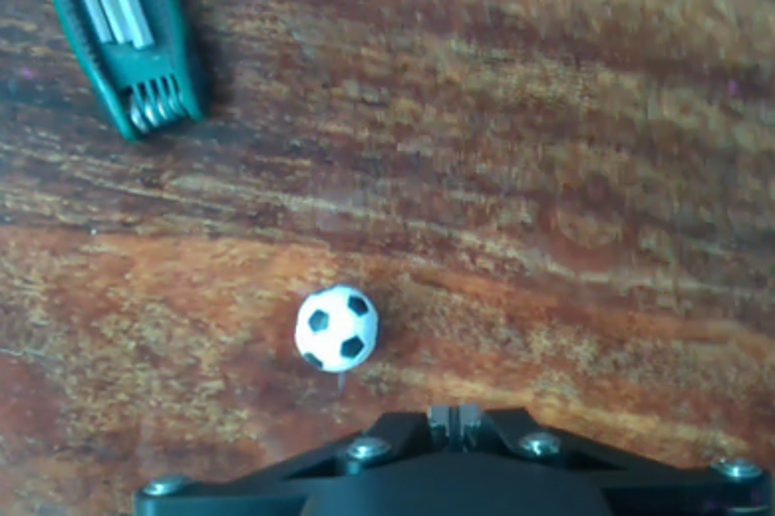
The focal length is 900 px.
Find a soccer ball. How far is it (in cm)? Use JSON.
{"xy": [338, 328], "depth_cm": 36.7}
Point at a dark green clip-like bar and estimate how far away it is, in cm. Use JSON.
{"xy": [118, 2], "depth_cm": 37.4}
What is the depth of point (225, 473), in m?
0.400
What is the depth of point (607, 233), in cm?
41.0
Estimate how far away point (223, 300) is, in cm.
39.7
